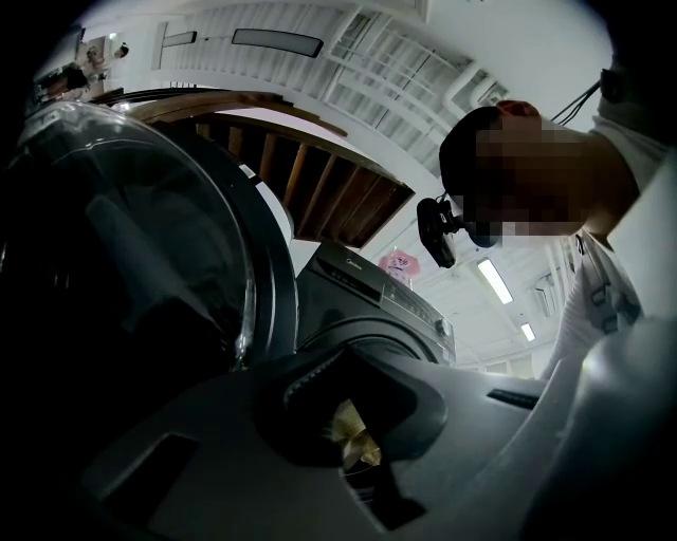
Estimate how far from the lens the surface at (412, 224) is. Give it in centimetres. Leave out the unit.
184.8
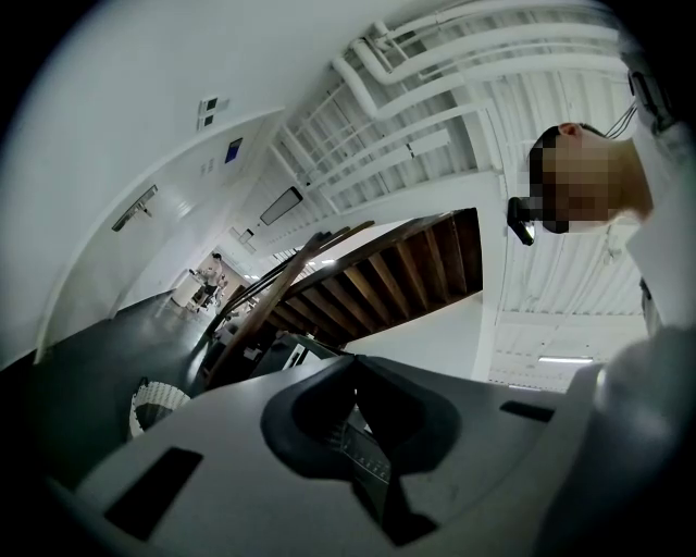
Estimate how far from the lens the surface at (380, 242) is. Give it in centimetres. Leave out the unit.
147.3
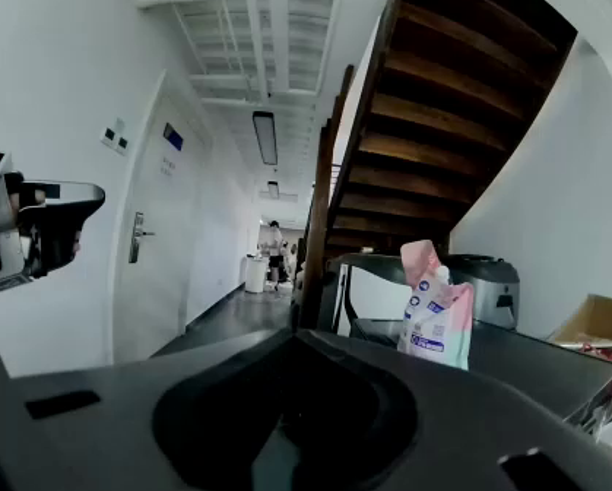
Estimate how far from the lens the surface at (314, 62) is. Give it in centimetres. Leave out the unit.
136.3
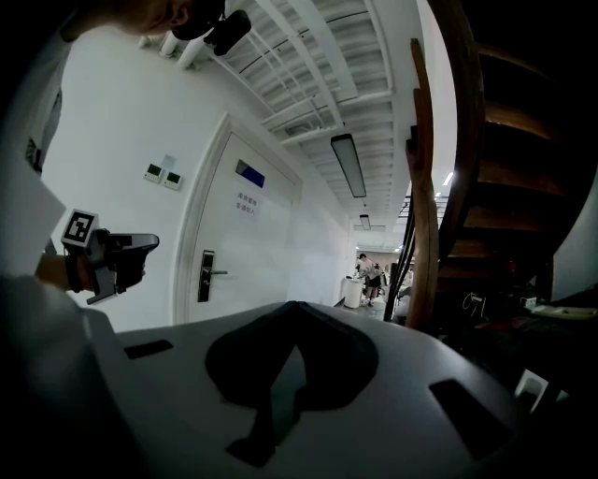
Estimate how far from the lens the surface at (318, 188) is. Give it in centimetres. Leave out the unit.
213.0
